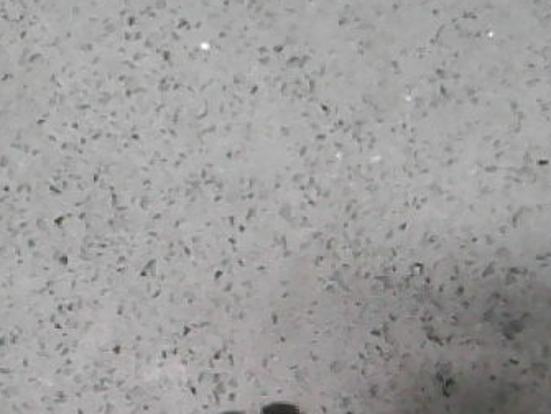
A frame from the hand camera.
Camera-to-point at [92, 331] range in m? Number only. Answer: 0.211
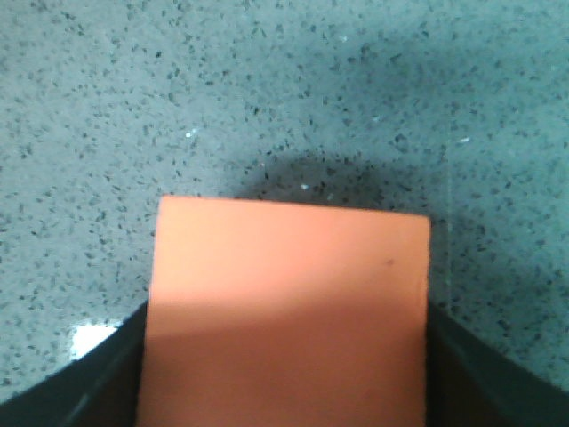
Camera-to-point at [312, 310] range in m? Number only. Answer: 0.093
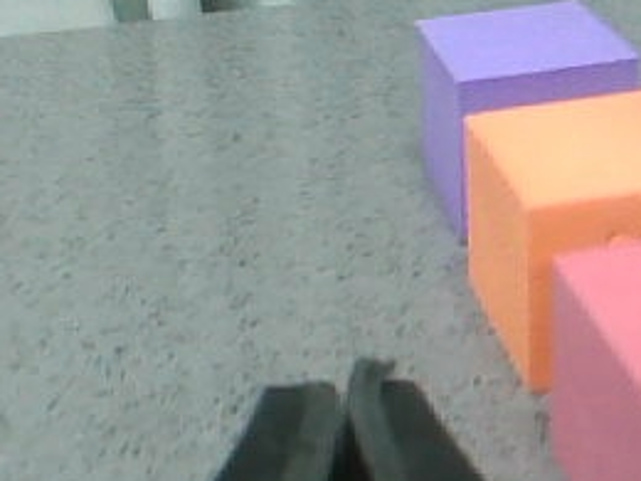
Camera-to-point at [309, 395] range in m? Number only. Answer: 0.116
